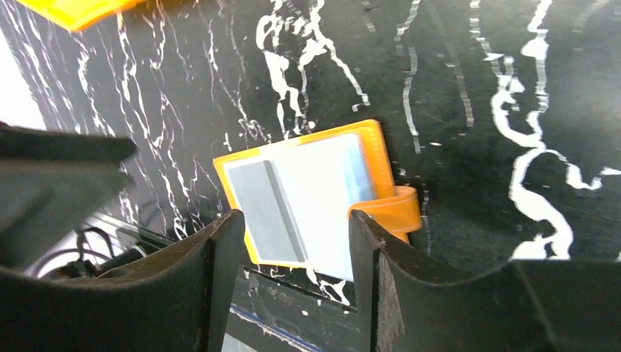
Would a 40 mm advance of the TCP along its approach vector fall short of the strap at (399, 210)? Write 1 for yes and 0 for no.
0
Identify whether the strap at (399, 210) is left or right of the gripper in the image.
right
